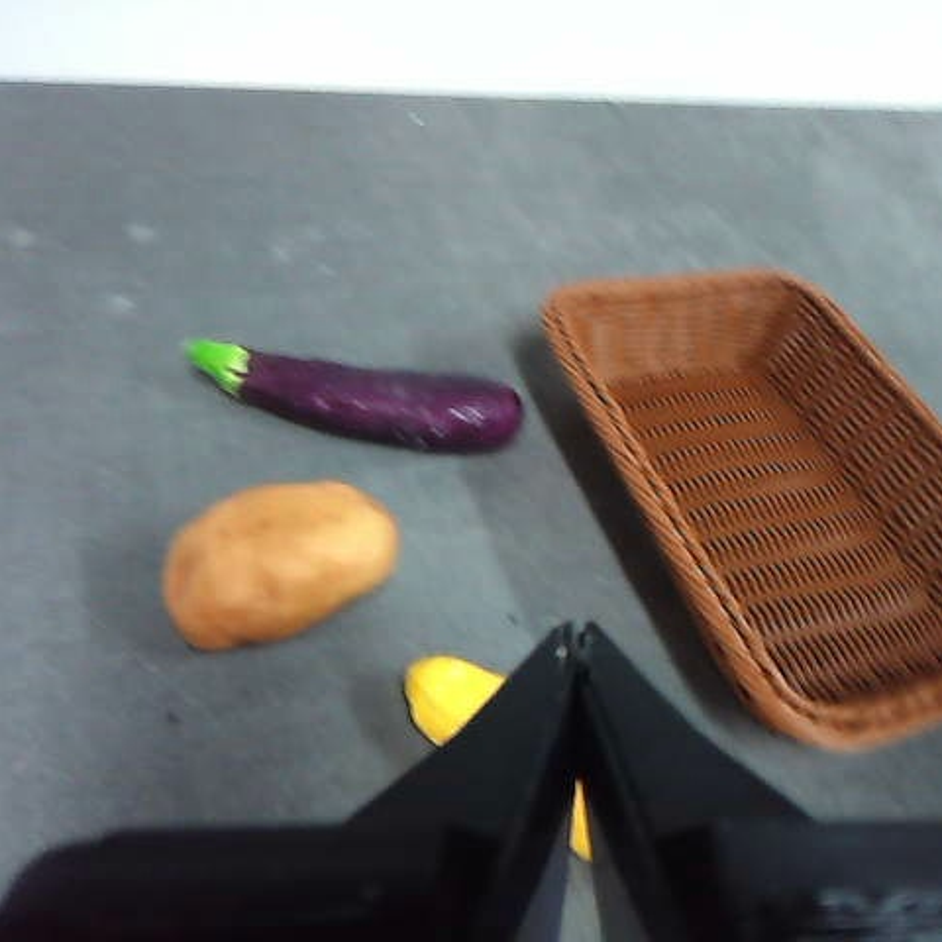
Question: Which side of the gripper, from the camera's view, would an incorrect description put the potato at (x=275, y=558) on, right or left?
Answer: right

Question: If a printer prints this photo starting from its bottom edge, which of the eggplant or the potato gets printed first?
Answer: the potato

